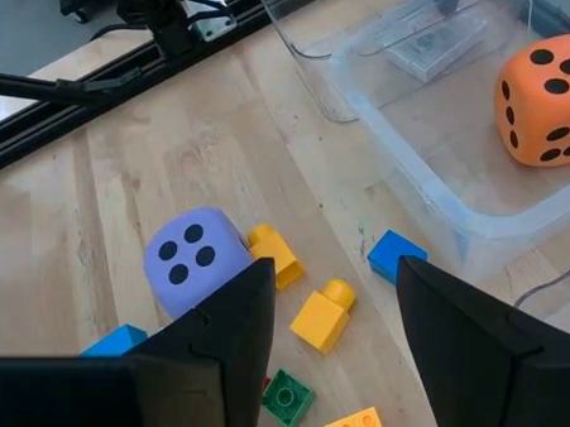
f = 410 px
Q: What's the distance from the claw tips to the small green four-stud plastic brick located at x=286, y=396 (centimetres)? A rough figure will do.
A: 25 centimeters
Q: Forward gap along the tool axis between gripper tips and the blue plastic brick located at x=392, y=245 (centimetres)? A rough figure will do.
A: 21 centimeters
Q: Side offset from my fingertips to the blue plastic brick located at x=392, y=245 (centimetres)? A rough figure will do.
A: right 7 centimeters
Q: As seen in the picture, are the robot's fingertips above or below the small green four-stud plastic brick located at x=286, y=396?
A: above
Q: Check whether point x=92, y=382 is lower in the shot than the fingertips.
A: yes
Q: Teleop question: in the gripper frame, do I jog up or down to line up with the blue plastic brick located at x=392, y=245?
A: down
